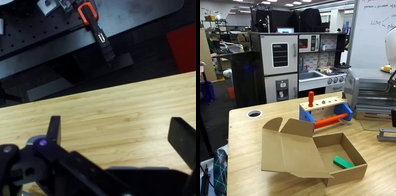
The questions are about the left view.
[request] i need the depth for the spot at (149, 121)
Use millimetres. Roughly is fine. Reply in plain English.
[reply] The depth is 343 millimeters.
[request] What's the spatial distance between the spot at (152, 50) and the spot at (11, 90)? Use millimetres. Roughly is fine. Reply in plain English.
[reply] It's about 864 millimeters.
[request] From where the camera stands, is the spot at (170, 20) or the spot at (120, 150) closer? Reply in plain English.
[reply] It looks like the spot at (120, 150) is nearer.
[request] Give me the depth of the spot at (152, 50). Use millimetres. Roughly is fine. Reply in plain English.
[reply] 1139 millimeters or so.
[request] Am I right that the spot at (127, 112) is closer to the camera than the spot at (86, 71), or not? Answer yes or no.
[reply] yes
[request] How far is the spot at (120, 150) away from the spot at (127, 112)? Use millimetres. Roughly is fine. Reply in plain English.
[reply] I'd say 66 millimeters.
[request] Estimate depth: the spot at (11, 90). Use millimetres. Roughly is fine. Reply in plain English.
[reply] It's 1202 millimeters away.
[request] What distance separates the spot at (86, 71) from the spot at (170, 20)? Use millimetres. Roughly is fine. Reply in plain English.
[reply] About 543 millimeters, straight-line.
